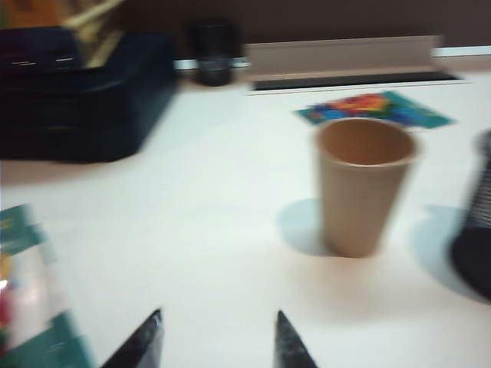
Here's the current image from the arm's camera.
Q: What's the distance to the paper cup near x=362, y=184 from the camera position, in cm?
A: 23.0 cm.
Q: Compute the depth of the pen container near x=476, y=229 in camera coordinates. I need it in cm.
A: 24.4 cm.
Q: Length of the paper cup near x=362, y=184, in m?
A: 0.105 m.
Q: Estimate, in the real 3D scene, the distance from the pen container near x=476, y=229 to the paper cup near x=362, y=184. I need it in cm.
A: 9.1 cm.
